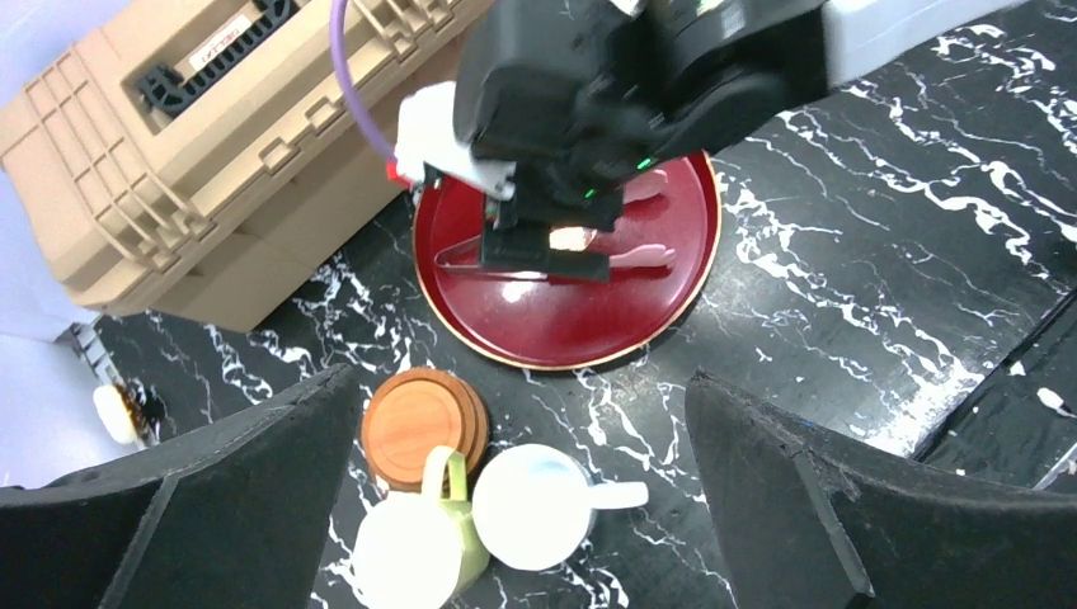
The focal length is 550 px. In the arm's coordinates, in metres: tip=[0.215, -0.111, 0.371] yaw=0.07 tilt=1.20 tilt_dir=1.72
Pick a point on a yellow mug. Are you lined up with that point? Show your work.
Yellow mug: pixel (421, 557)
Going straight down, the gripper lands at: (607, 452)
Offset right in the image ≈ -0.125 m
Offset up in the image ≈ -0.077 m
Image right, in the arm's axes = (cos(yaw), sin(yaw)) = (cos(0.07), sin(0.07)) = (0.998, 0.070)
Image up, in the arm's axes = (-sin(yaw), cos(yaw)) = (-0.070, 0.998)
Move = offset right * image right + offset up * image up = -0.125 * (0.998, 0.070) + (-0.077) * (-0.070, 0.998) = (-0.119, -0.086) m
New position = tip + move = (0.215, -0.111) + (-0.119, -0.086) = (0.096, -0.197) m
Length of the move = sqrt((-0.119)^2 + (-0.086)^2) = 0.147 m
Lined up (within 0.02 m)? 0.147 >= 0.02, so no
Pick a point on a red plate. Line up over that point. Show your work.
Red plate: pixel (559, 324)
Going straight down, the gripper lands at: (607, 452)
Offset right in the image ≈ -0.041 m
Offset up in the image ≈ 0.119 m
Image right, in the arm's axes = (cos(yaw), sin(yaw)) = (cos(0.07), sin(0.07)) = (0.998, 0.070)
Image up, in the arm's axes = (-sin(yaw), cos(yaw)) = (-0.070, 0.998)
Move = offset right * image right + offset up * image up = -0.041 * (0.998, 0.070) + 0.119 * (-0.070, 0.998) = (-0.049, 0.116) m
New position = tip + move = (0.215, -0.111) + (-0.049, 0.116) = (0.166, 0.005) m
Length of the move = sqrt((-0.049)^2 + 0.116^2) = 0.126 m
Already lined up (within 0.02 m)? 0.126 >= 0.02, so no
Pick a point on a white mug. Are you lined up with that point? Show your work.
White mug: pixel (536, 497)
Going straight down, the gripper lands at: (607, 452)
Offset right in the image ≈ -0.047 m
Offset up in the image ≈ -0.037 m
Image right, in the arm's axes = (cos(yaw), sin(yaw)) = (cos(0.07), sin(0.07)) = (0.998, 0.070)
Image up, in the arm's axes = (-sin(yaw), cos(yaw)) = (-0.070, 0.998)
Move = offset right * image right + offset up * image up = -0.047 * (0.998, 0.070) + (-0.037) * (-0.070, 0.998) = (-0.044, -0.040) m
New position = tip + move = (0.215, -0.111) + (-0.044, -0.040) = (0.171, -0.151) m
Length of the move = sqrt((-0.044)^2 + (-0.040)^2) = 0.059 m
Lined up (within 0.02 m)? 0.059 >= 0.02, so no
